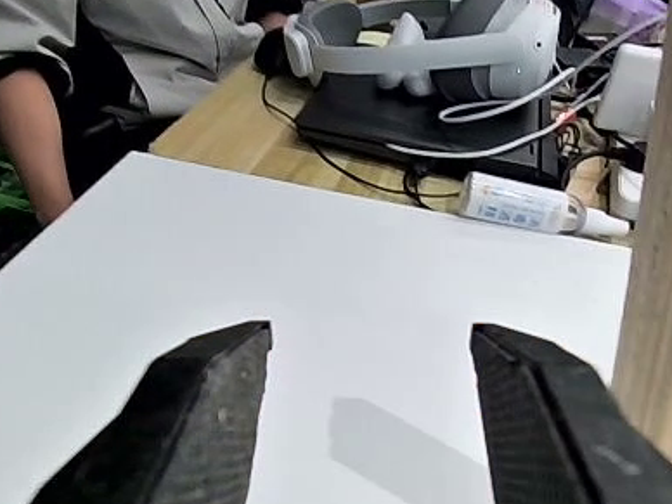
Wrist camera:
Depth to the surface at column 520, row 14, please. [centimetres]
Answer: 56.5 centimetres
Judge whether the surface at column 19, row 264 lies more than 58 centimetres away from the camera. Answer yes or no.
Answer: no
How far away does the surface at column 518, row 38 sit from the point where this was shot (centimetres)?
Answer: 53.9 centimetres
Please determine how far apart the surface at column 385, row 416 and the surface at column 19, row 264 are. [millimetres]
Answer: 288 millimetres
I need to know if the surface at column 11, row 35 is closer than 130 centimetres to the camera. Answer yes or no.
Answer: yes
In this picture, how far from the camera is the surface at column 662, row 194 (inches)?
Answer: 5.3 inches
